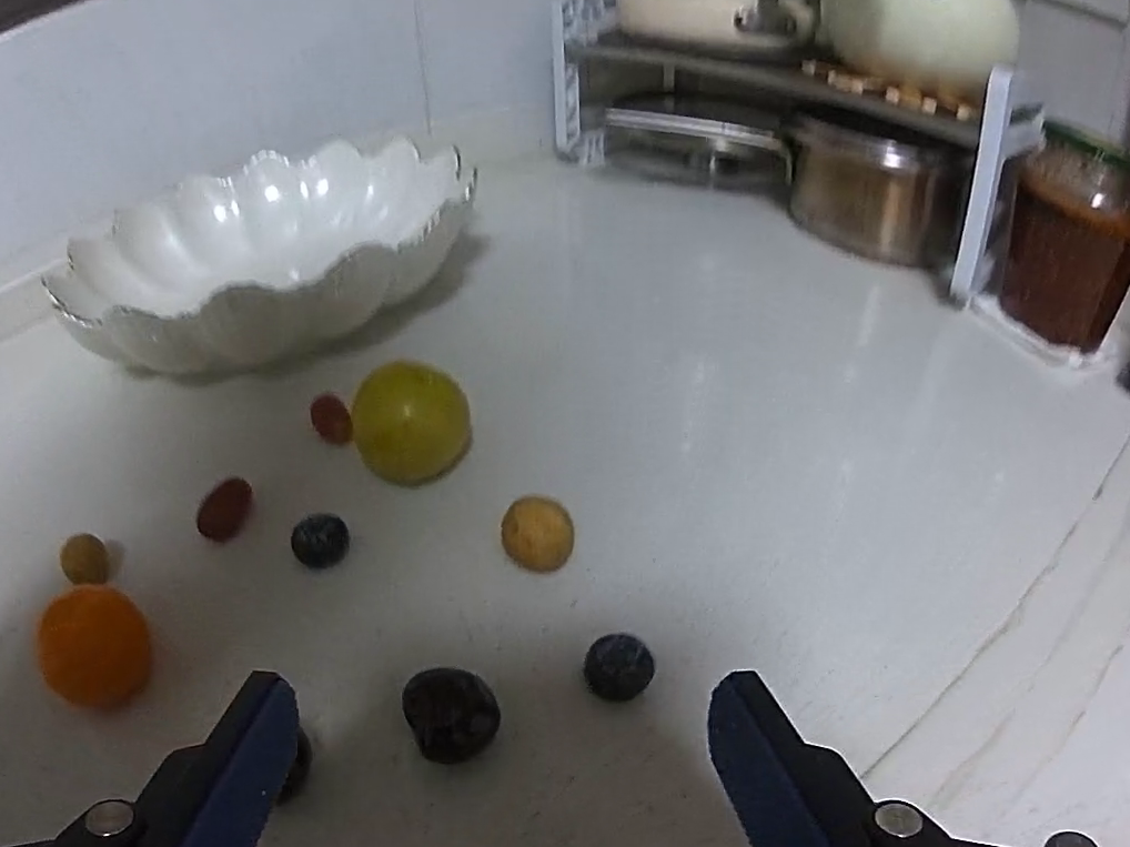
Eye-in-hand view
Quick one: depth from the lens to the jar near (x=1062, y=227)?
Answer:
29 cm
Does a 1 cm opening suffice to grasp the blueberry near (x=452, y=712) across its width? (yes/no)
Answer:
No
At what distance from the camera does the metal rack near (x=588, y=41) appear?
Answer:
51 cm
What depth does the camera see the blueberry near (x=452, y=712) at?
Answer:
19 cm
